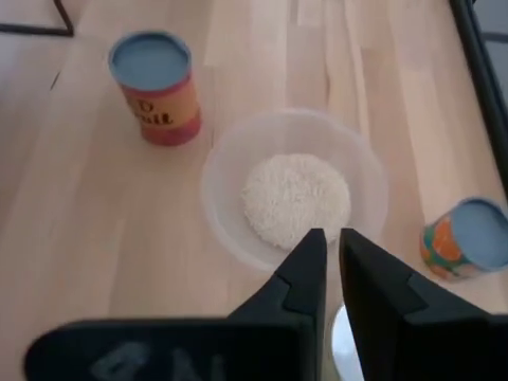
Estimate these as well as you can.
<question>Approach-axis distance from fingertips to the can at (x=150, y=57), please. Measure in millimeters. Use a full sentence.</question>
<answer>The can at (x=150, y=57) lies ahead of the gripper tips, along the gripper axis, by 209 mm.</answer>
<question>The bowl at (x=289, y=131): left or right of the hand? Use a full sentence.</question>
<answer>The side of the gripper that the bowl at (x=289, y=131) is on is the left.</answer>
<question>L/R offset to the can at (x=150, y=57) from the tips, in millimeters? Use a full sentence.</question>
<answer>I need to move sideways to line up with the can at (x=150, y=57), and the move is 136 mm left.</answer>
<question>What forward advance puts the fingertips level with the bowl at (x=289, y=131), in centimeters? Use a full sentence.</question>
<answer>Projected onto the approach axis, the distance from the fingertips to the bowl at (x=289, y=131) comes to 24.5 cm.</answer>
